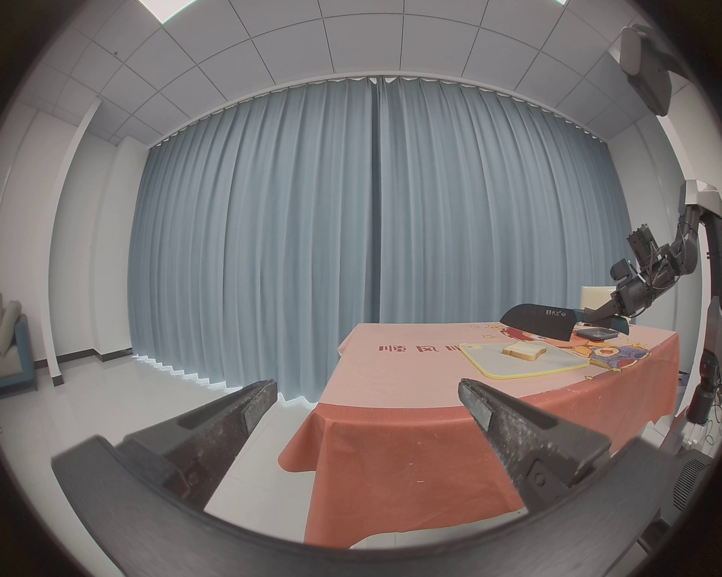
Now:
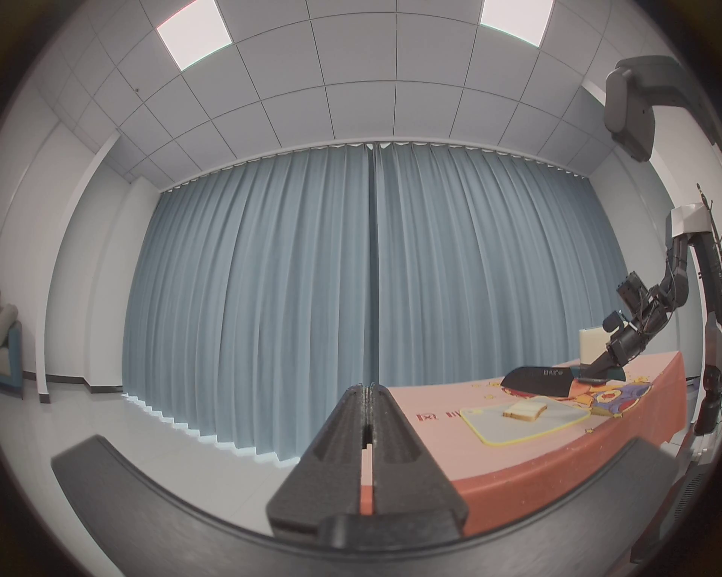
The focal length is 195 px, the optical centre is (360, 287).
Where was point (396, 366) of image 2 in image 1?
[397, 308]
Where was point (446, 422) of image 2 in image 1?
[445, 354]
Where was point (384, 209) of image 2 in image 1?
[388, 147]
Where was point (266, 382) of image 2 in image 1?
[270, 325]
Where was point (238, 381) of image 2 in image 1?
[243, 325]
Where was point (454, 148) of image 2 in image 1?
[466, 88]
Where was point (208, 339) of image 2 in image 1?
[210, 287]
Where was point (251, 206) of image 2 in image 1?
[245, 148]
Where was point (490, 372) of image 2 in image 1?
[488, 318]
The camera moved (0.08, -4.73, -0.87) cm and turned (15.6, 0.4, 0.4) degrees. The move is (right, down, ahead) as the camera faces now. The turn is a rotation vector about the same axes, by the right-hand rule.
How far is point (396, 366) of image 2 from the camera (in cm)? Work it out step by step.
Same point in image 1: (397, 308)
Lens distortion: small
With the camera's turn undone = (397, 308) rotated by (-15.6, -0.4, -0.4) degrees = (398, 364)
Disparity in x = 398 - 396 = 2 px, too small to triangulate
Estimated depth ≈ 119.9 cm
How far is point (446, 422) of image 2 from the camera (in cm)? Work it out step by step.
Same point in image 1: (445, 354)
Lens distortion: too large to triangulate
Estimated depth ≈ 36.0 cm
